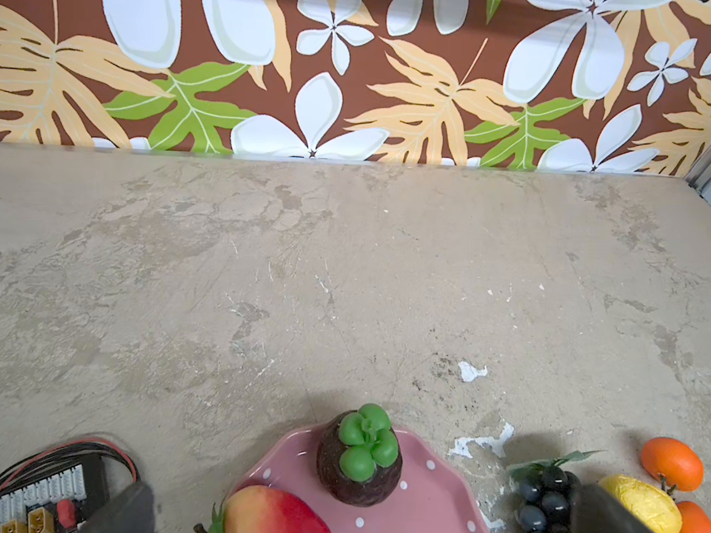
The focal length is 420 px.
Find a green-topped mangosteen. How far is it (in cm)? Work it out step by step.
Position in the image: (359, 459)
Edge pixels: (317, 475), (397, 443)
Size in the image = sqrt((397 - 317)^2 + (475 - 443)^2) = 86 px
Real size: about 5.9 cm
Depth = focal length * real size / size in the image = 420 * 5.9 / 86 = 28.8 cm
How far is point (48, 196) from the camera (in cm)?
47.0
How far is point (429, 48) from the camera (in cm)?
55.8
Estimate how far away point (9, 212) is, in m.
0.446
